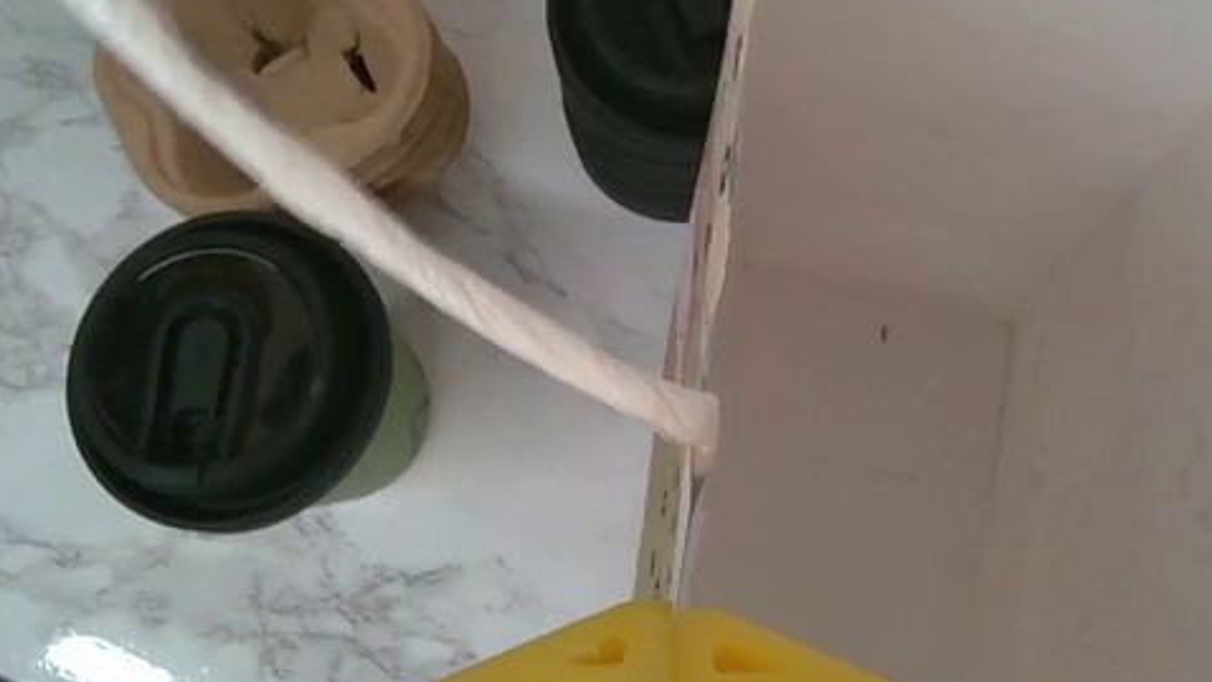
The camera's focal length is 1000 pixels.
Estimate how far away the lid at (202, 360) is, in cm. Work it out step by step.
Actual span: about 8.4 cm
Edge pixels: (91, 305), (366, 442)
Apparent span = sqrt((366 - 91)^2 + (442 - 305)^2) = 307 px
Distance = focal length * actual span / apparent span = 1000 * 8.4 / 307 = 27.4 cm
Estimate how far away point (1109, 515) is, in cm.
27.4
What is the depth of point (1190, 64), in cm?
23.8
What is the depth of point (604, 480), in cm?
37.1
